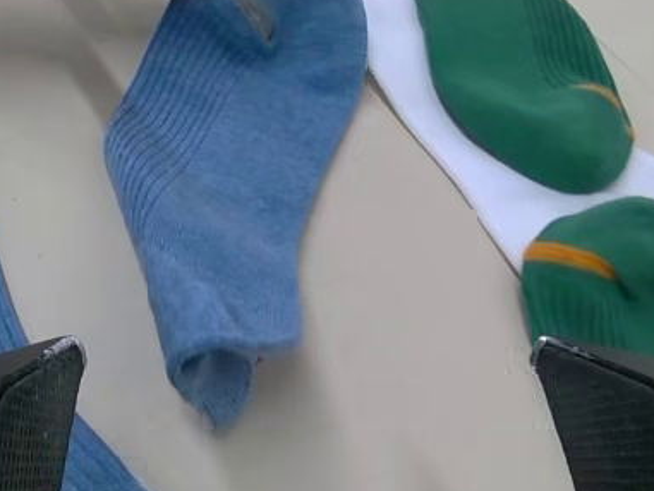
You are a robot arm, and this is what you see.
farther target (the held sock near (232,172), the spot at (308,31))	the spot at (308,31)
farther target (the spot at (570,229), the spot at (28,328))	the spot at (570,229)
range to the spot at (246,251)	20.7 cm
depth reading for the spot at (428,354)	20.8 cm
